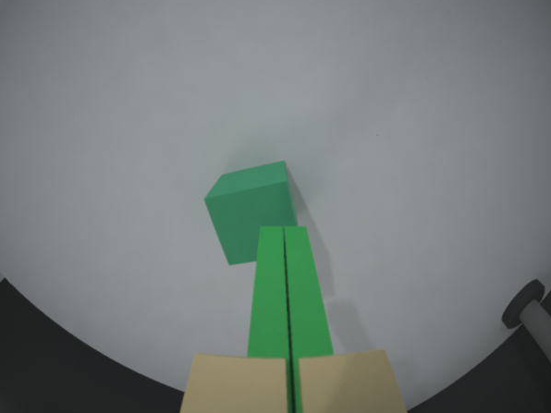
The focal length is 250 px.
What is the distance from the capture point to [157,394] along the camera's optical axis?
0.369m

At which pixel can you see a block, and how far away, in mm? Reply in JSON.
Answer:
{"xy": [250, 208], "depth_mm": 121}

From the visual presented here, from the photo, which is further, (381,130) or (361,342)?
(361,342)

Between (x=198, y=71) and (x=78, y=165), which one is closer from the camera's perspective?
(x=198, y=71)

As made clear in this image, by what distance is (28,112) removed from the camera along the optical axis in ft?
0.430

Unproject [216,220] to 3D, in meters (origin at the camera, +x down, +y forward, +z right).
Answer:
(0.007, 0.124, -0.030)

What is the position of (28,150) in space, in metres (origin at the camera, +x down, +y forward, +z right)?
(-0.052, 0.146, -0.236)

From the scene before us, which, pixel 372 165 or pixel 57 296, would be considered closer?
pixel 372 165

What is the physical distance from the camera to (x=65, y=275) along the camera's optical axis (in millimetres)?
206

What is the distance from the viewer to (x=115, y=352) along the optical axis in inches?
10.52

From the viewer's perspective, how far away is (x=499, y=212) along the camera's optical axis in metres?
0.166

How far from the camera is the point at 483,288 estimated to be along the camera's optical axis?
0.679 feet

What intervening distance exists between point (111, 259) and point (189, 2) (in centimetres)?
21.7

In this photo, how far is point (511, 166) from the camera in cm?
14.7

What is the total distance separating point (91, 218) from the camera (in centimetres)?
17.3

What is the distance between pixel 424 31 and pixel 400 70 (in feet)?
0.122

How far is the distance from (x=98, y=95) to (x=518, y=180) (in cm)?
36.3

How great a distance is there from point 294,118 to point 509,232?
252mm
